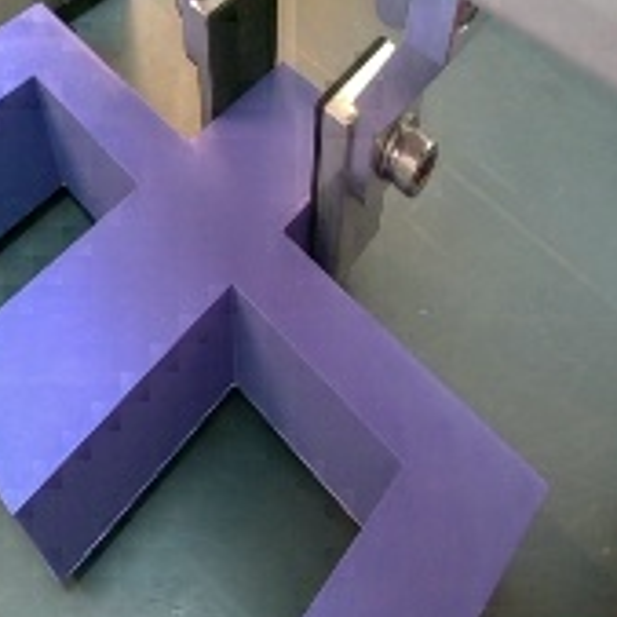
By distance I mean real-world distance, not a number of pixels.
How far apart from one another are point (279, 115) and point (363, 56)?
0.105ft

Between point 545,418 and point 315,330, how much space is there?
6.8 cm

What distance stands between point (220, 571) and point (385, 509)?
0.137ft

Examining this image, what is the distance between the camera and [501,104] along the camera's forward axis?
20.3 cm

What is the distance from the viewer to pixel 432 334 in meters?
0.16

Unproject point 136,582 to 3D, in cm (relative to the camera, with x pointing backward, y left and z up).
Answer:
(-12.2, 3.8, -4.5)

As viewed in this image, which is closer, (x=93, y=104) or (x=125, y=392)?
(x=125, y=392)

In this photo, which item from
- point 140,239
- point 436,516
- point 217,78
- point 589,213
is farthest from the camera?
point 589,213

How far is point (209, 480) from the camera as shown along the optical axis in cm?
13.4

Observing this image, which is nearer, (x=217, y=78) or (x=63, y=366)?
(x=63, y=366)

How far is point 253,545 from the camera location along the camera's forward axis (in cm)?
12.8

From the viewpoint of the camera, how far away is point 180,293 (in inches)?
4.84

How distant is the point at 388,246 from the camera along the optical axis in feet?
0.56

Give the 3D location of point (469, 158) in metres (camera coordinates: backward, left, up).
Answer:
(-0.190, -0.052, 0.036)

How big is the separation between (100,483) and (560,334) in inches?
4.87

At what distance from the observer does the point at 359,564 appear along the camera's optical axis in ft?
0.33

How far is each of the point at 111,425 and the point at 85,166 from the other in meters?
0.07

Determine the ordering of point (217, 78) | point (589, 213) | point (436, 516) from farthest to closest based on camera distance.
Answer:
1. point (589, 213)
2. point (217, 78)
3. point (436, 516)

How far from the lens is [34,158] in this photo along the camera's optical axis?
16.4 cm

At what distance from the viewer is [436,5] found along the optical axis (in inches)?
4.29

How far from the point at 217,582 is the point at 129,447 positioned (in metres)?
0.03

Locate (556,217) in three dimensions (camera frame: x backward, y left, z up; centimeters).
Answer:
(-18.2, -7.6, 2.1)

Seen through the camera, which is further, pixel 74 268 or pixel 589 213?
pixel 589 213
